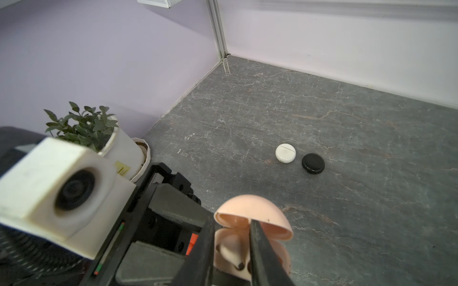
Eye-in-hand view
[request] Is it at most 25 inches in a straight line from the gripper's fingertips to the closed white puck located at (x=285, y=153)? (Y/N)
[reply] Y.
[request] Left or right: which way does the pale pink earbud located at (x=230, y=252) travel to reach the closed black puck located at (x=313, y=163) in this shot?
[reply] Right.
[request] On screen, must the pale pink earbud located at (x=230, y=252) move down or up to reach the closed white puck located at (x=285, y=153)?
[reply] Up.
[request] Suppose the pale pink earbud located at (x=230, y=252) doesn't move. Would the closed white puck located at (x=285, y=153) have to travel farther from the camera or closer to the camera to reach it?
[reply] Closer.
